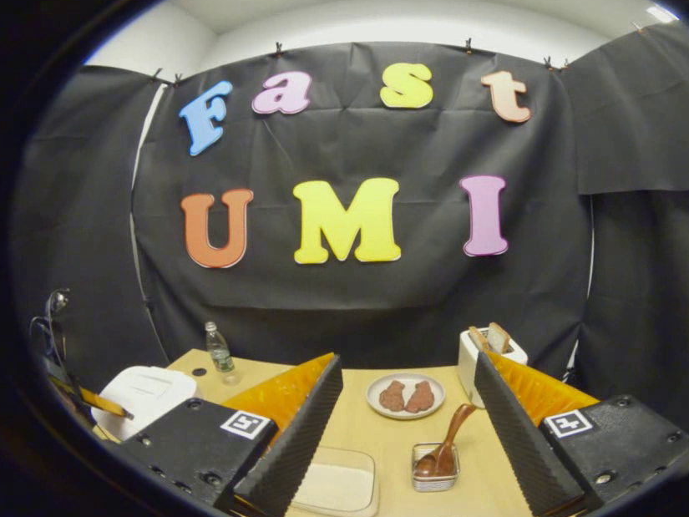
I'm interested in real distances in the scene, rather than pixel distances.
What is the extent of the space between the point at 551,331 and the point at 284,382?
105.9 cm

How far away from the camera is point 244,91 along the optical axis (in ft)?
2.678

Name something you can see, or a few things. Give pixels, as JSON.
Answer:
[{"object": "desk", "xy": [401, 499]}, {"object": "chopstick holder", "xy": [436, 468]}]

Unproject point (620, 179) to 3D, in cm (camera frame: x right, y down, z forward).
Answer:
(88.5, -30.6, 48.7)

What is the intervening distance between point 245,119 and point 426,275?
92.5 cm

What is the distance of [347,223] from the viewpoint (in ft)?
2.893

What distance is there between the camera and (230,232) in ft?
2.920

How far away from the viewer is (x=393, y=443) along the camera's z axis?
0.431m

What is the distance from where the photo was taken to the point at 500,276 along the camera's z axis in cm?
80.2

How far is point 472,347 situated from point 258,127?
105.4 centimetres

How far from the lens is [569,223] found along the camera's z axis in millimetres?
733

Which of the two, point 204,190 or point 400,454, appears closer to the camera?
point 400,454

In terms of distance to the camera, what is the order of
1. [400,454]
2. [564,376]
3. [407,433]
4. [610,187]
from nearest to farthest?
[400,454], [407,433], [610,187], [564,376]

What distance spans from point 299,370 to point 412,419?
0.543 m

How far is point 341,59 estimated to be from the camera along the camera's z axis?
2.616 feet

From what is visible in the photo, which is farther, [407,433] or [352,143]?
[352,143]

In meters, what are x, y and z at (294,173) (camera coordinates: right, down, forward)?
(-0.184, -0.326, 0.876)

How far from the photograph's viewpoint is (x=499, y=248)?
2.616 ft
